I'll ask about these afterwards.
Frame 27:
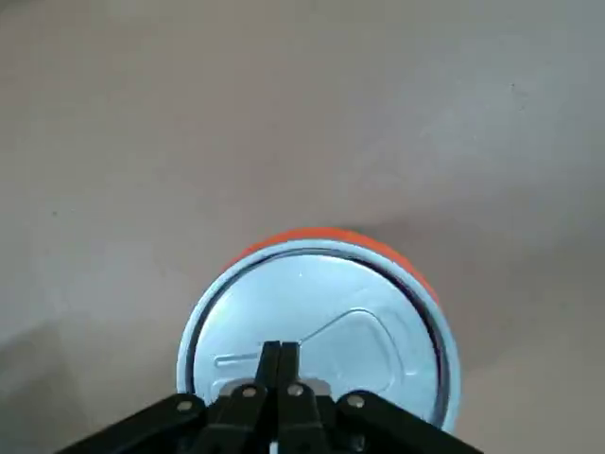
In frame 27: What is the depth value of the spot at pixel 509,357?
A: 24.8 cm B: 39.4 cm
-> B
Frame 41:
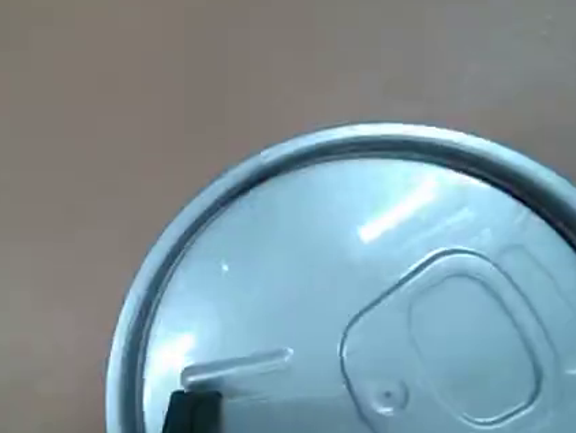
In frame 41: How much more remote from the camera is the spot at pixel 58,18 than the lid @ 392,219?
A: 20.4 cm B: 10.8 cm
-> A
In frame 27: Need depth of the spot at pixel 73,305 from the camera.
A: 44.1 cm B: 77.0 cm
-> A
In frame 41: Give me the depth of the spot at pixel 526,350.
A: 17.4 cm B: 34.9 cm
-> A
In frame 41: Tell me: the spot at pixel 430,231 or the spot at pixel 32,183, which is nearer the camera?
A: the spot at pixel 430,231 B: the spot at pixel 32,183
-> A
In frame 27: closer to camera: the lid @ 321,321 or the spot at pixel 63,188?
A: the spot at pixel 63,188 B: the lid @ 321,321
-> B
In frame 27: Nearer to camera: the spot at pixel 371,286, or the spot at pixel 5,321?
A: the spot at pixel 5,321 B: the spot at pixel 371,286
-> B
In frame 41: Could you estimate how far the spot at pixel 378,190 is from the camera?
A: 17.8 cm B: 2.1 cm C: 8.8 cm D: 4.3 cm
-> A
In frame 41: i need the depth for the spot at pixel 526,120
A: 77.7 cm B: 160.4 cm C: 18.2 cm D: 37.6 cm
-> D
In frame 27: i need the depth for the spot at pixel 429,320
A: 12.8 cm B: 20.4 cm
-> B
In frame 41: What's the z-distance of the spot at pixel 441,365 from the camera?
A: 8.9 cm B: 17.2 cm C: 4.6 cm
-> B
